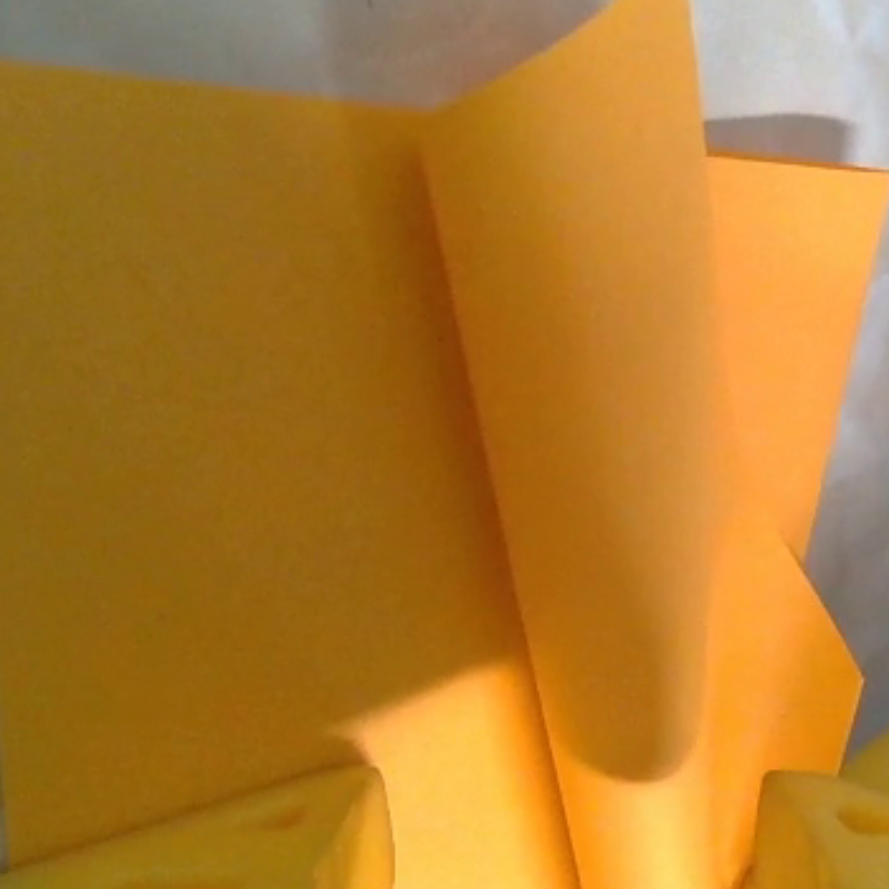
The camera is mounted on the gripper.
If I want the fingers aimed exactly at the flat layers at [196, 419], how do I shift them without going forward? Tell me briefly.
Translate 27 mm left and 43 mm up.
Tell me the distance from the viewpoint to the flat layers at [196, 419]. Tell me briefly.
I'd estimate 71 mm.
